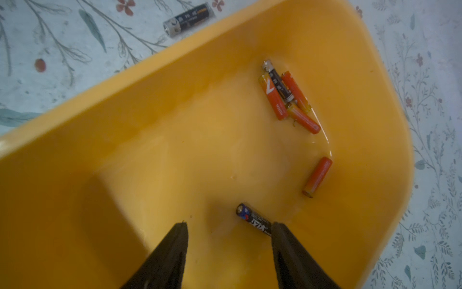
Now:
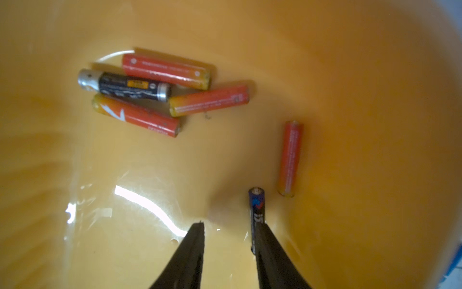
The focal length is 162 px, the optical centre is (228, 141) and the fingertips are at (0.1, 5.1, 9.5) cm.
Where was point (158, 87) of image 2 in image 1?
[291, 94]
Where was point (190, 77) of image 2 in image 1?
[305, 102]
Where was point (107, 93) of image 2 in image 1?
[270, 76]
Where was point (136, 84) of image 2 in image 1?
[284, 84]
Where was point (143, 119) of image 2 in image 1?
[277, 99]
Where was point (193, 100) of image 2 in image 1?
[300, 111]
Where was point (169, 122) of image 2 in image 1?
[284, 111]
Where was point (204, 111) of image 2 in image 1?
[296, 120]
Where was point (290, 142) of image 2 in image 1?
[324, 166]
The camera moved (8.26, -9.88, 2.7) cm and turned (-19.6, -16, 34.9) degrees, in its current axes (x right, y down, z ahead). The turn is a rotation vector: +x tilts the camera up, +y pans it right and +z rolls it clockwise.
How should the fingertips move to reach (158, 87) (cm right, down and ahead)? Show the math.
Same point in image 1: (291, 94)
Lens distortion: small
Corrected for the turn = (291, 94) rotated by (19.6, 16, -34.9) degrees = (294, -46)
Shift in x = 294 − 158 = 136 px
Pixels from centre = 294 − 228 = 66 px
Depth = (focal length × move right − pixels from centre × move ahead) ÷ shift = (162 × 8.26 − 66 × 2.7) ÷ 136 = (1338.12 − 178.2) ÷ 136 = 1159.92 ÷ 136 = 8.5 cm
Right of the camera = (x − centre x) × depth ÷ focal length = (158 − 228) × 8.5 ÷ 162 = -3.7 cm
Down from the camera = (y − centre y) × depth ÷ focal length = (87 − 141) × 8.5 ÷ 162 = -2.8 cm
Offset = (right, down, depth) − fingertips = (-3.7, -2.8, 8.5) − (0.1, 5.1, 9.5) = (-3.8, -7.9, -1.0) cm
Between the fingers? no
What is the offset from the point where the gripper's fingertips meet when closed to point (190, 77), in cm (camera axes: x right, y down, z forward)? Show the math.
Same point in image 1: (305, 102)
Lens distortion: small
Corrected for the turn = (305, 102) rotated by (19.6, 16, -34.9) degrees = (319, -53)
Shift in y = -53 − 77 = -130 px
Pixels from centre = -53 − 141 = -194 px
Depth = (focal length × move down − pixels from centre × move ahead) ÷ shift = (162 × (-9.88) − (-194) × 2.7) ÷ (-130) = (-1600.56 − (-523.8)) ÷ (-130) = -1076.76 ÷ (-130) = 8.3 cm
Right of the camera ≈ -2.0 cm
Down from the camera ≈ -3.1 cm
Offset = (right, down, depth) − fingertips = (-2.0, -3.1, 8.3) − (0.1, 5.1, 9.5) = (-2.1, -8.2, -1.2) cm
Between the fingers? no
